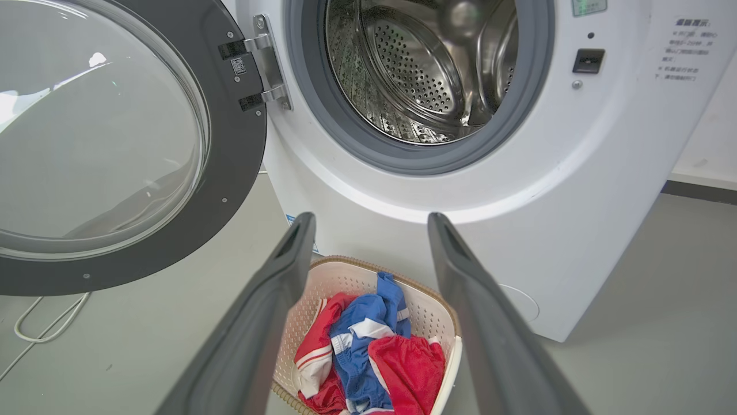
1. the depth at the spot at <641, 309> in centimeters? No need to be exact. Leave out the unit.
54
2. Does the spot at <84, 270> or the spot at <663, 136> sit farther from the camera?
spot at <84, 270>
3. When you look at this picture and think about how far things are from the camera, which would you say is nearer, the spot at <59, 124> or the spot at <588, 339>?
spot at <59, 124>
